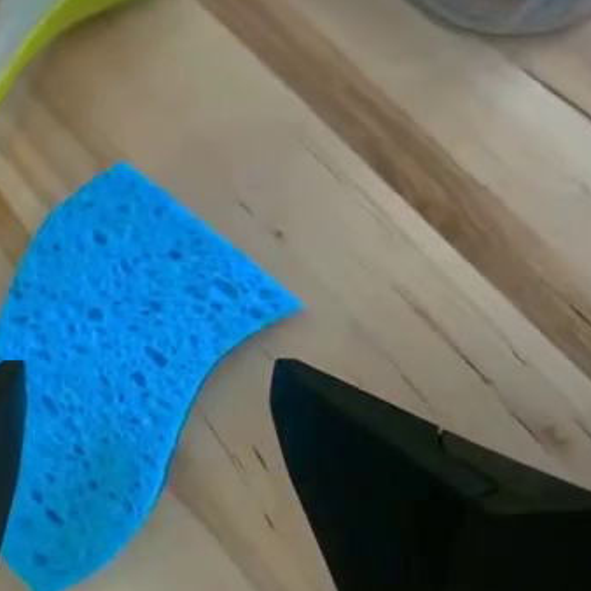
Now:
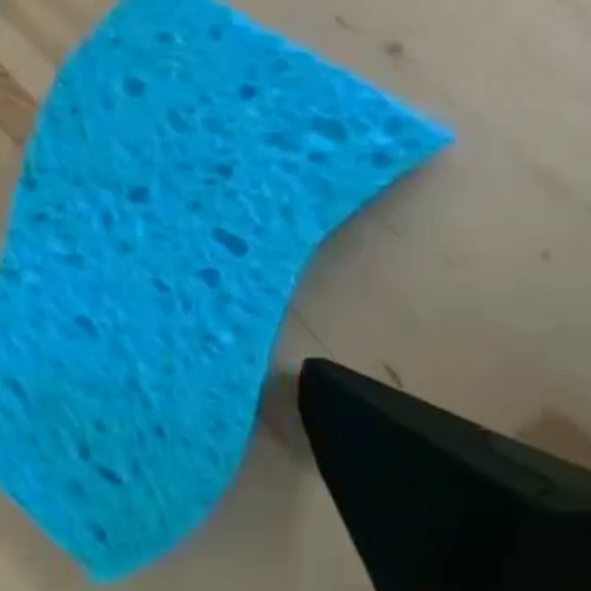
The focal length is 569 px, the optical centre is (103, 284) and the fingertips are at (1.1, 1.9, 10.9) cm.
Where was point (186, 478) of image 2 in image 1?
[109, 522]
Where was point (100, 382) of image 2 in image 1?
[54, 446]
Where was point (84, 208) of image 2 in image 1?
[55, 318]
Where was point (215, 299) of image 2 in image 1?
[141, 394]
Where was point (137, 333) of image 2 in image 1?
[84, 413]
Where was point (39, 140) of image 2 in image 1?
[27, 263]
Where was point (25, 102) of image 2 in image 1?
[16, 226]
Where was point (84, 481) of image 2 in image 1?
[34, 519]
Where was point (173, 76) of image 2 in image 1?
[127, 235]
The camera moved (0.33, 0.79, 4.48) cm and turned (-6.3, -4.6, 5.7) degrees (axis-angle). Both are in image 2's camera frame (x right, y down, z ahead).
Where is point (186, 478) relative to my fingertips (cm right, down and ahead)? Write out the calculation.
Same point in image 1: (109, 522)
Lens distortion: small
Without the rotation = (109, 522) rotated by (6.3, 4.6, -5.7) degrees = (174, 449)
Disparity in y = 449 − 478 = -29 px
Pixels from centre = 449 − 284 = 165 px
Depth = (focal length × move down − pixels from centre × move ahead) / disparity = (569 × 0.79 − 165 × 4.48) / (-29) = (449.51 − 739.2) / (-29) = -289.69 / (-29) = 10.0 cm
Right of the camera = (x − centre x) × depth / focal length = (186 − 103) × 10.0 / 569 = 1.5 cm
Down from the camera = (y − centre y) × depth / focal length = (478 − 284) × 10.0 / 569 = 3.4 cm
Offset = (right, down, depth) − fingertips = (1.5, 3.4, 10.0) − (1.1, 1.9, 10.9) = (0.4, 1.5, -0.9) cm
Between the fingers? maybe
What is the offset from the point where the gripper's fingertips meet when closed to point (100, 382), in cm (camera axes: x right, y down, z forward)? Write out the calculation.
Same point in image 1: (54, 446)
Lens distortion: small
Without the rotation = (54, 446) rotated by (6.3, 4.6, -5.7) degrees = (113, 382)
Disparity in x = 113 − 100 = 13 px
Pixels from centre = 113 − 103 = 10 px
Depth = (focal length × move right − pixels from centre × move ahead) / disparity = (569 × 0.33 − 10 × 4.48) / 13 = (187.77 − 44.8) / 13 = 142.97 / 13 = 11.0 cm
Right of the camera = (x − centre x) × depth / focal length = (100 − 103) × 11.0 / 569 = -0.1 cm
Down from the camera = (y − centre y) × depth / focal length = (382 − 284) × 11.0 / 569 = 1.9 cm
Offset = (right, down, depth) − fingertips = (-0.1, 1.9, 11.0) − (1.1, 1.9, 10.9) = (-1.2, 0.0, 0.1) cm
Between the fingers? yes
